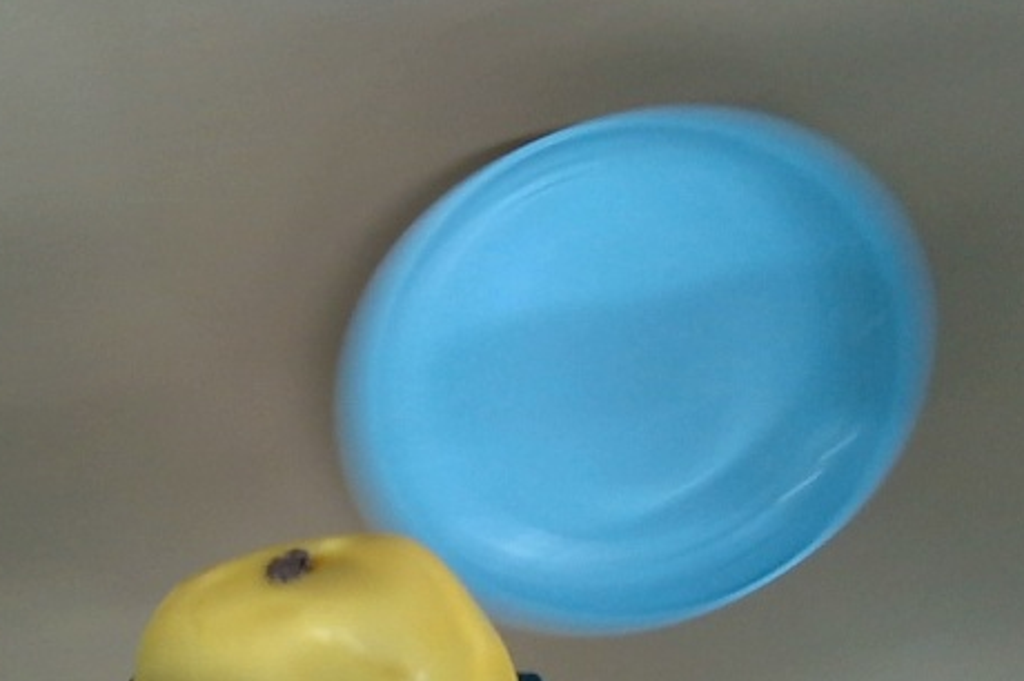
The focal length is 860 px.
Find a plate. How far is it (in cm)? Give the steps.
Pixel: (633, 368)
Edges: (362, 506), (911, 231)
Size in the image = √((911 - 362)² + (506 - 231)²) = 614 px
Actual size ≈ 22.8 cm
Distance from the camera = focal length × actual size / size in the image = 860 × 22.8 / 614 = 31.9 cm
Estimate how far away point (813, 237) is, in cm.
30.2
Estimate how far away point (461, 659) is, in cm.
13.6
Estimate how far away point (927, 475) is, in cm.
34.9
